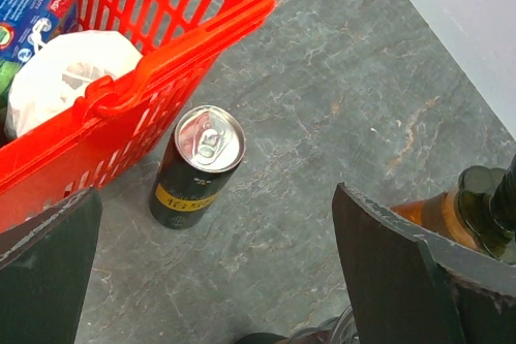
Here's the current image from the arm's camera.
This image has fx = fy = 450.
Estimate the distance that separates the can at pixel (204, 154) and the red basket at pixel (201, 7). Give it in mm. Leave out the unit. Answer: 108
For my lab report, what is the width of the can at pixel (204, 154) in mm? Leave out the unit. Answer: 50
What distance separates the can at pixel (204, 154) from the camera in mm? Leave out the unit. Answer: 322
